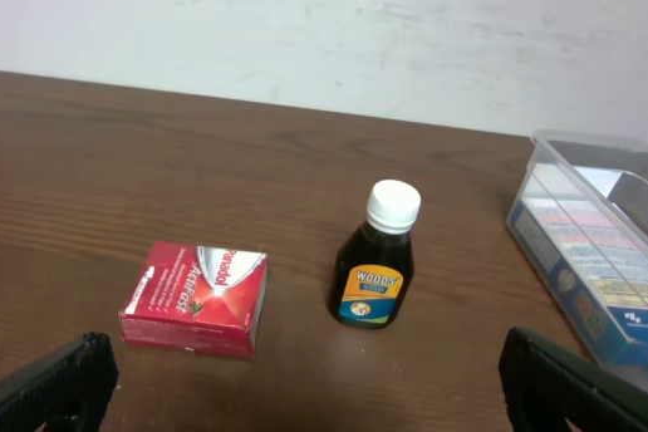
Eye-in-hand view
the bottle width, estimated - 46 mm
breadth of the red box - 83 mm
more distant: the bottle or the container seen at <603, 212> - The container
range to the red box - 261 mm
